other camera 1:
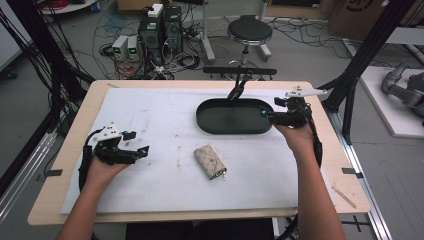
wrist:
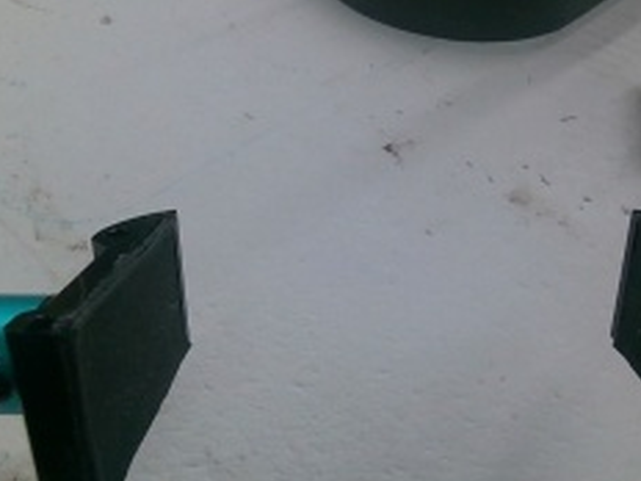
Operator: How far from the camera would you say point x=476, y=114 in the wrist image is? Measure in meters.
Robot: 0.250 m.
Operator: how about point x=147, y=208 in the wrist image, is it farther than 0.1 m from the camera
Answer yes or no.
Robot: Yes.
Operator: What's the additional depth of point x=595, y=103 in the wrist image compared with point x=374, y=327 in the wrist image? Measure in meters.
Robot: 0.090 m.
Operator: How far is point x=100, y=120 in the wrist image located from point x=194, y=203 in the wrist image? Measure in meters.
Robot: 0.062 m.
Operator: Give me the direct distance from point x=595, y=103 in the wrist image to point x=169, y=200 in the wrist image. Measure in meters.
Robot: 0.189 m.
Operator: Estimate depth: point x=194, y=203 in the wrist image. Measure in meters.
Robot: 0.205 m.
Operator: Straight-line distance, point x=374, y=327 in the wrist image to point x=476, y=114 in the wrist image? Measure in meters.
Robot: 0.122 m.
